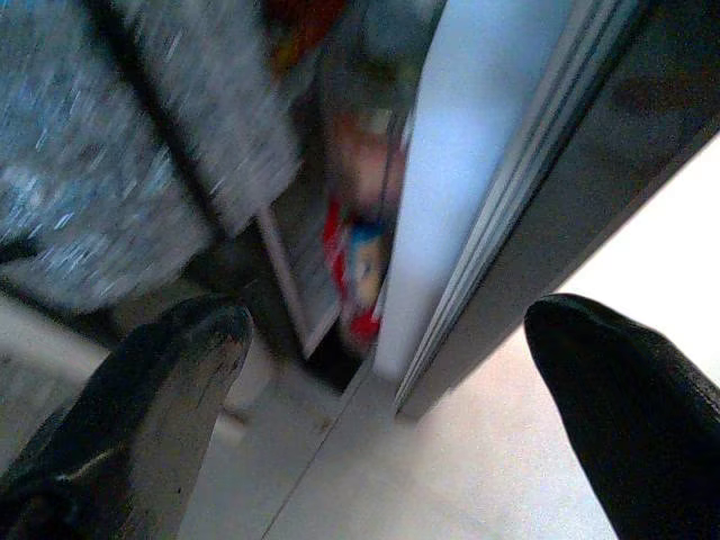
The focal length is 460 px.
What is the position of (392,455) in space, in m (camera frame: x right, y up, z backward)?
(0.049, -0.309, -0.742)

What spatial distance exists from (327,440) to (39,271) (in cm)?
62.7

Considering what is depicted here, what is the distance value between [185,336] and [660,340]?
0.255ft

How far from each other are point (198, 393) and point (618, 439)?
72 millimetres

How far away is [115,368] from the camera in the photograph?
6.7 cm

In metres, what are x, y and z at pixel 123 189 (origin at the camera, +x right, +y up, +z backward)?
(-0.107, 0.035, -0.202)

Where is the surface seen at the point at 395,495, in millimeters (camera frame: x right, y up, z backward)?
(53, -364, -718)

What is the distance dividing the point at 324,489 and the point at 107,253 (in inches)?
24.75

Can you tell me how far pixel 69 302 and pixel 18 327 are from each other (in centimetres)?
3.1

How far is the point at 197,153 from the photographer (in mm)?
206

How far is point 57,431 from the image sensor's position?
5.8 cm

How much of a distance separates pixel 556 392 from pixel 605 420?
18mm

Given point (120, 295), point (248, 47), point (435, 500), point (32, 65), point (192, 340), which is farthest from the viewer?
point (435, 500)

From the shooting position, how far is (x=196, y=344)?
0.249 feet

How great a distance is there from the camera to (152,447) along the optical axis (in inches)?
2.49

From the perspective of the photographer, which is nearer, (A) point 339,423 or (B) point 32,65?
(B) point 32,65

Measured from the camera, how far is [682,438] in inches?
2.47

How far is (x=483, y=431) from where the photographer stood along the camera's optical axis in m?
0.754

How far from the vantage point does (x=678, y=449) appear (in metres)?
0.063

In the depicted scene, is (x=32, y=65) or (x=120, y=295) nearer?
(x=32, y=65)

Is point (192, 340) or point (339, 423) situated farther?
point (339, 423)

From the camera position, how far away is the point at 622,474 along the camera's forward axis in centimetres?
7.5

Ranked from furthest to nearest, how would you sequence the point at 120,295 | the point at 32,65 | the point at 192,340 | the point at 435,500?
the point at 435,500 → the point at 120,295 → the point at 32,65 → the point at 192,340
